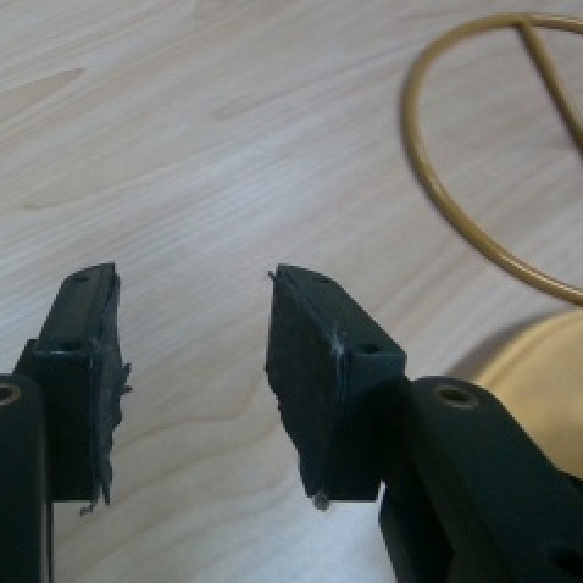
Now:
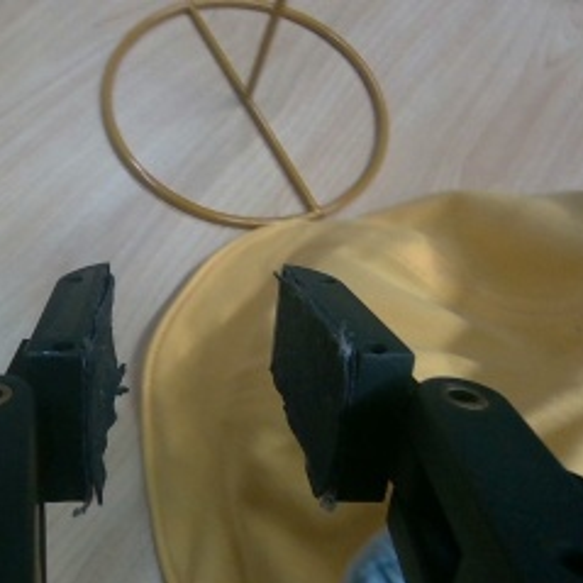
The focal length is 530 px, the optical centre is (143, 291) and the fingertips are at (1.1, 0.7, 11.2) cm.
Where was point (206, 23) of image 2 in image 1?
[541, 42]
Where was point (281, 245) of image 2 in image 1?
out of view
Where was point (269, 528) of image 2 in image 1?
out of view
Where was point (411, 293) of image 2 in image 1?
out of view
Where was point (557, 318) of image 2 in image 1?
out of view
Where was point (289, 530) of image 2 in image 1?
out of view
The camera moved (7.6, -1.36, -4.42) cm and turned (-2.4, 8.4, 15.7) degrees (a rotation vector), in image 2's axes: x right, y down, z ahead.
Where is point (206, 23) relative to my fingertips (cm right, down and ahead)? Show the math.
Same point in image 1: (541, 42)
Lens distortion: small
Corrected for the turn = (541, 42) rotated by (2.4, -8.4, -15.7) degrees = (362, -47)
Shift in x = 362 − 206 = 156 px
Pixels from centre = 362 − 143 = 219 px
Depth = (focal length × move right − pixels from centre × move ahead) / shift = (530 × 7.6 − 219 × (-4.42)) / 156 = (4028 − (-967.98)) / 156 = 4995.98 / 156 = 32.0 cm
Right of the camera ≈ 3.8 cm
Down from the camera ≈ -16.3 cm
Offset = (right, down, depth) − fingertips = (3.8, -16.3, 32.0) − (1.1, 0.7, 11.2) = (2.7, -17.0, 20.8) cm
Would the fingertips close on that exact spot? no
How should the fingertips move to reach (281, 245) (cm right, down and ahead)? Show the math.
Same point in image 1: out of view, so can't triangulate
Estimated depth ≈ 23.8 cm
Right of the camera = (x − centre x) × depth / focal length = (281 − 143) × 23.8 / 530 = 6.2 cm
Down from the camera = (y − centre y) × depth / focal length = (245 − 291) × 23.8 / 530 = -2.1 cm
Offset = (right, down, depth) − fingertips = (6.2, -2.1, 23.8) − (1.1, 0.7, 11.2) = (5.1, -2.8, 12.6) cm
Would the fingertips close on that exact spot? no
